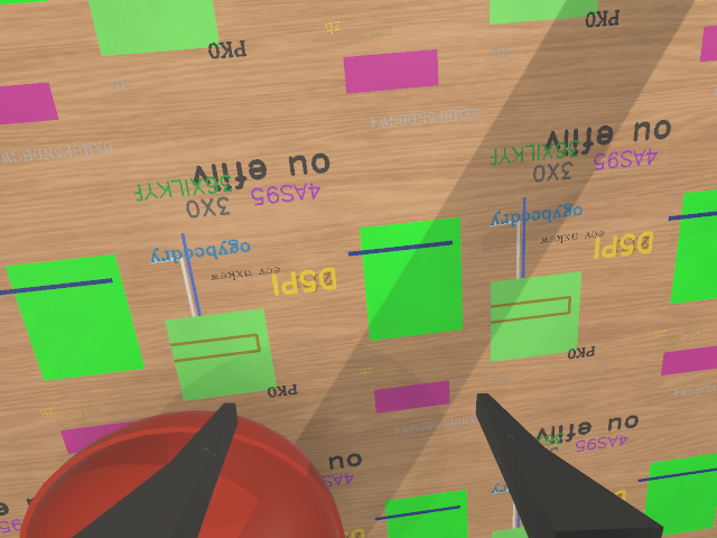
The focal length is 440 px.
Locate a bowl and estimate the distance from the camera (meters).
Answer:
(238, 499), 0.294 meters

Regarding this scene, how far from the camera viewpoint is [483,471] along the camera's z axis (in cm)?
31.0

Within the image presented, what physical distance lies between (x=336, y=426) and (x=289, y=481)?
4.7 cm

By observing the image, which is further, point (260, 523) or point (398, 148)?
point (260, 523)

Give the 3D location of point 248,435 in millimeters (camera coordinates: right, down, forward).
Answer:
(-56, 84, 221)

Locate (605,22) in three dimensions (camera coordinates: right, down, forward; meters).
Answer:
(0.132, -0.131, 0.233)

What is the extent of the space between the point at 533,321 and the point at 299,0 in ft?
0.746

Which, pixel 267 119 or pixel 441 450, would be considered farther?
pixel 441 450

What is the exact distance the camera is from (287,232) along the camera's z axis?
9.83 inches

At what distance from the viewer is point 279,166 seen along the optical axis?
0.785ft

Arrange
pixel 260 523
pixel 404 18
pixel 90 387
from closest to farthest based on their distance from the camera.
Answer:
1. pixel 404 18
2. pixel 90 387
3. pixel 260 523

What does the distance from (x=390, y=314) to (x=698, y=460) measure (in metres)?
0.265

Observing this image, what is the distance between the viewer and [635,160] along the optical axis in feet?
0.839

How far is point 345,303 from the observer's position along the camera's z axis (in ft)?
0.869

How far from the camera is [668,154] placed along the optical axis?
256mm

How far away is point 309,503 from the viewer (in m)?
0.280

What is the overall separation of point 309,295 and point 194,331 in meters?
0.072

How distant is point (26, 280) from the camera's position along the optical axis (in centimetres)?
24.5
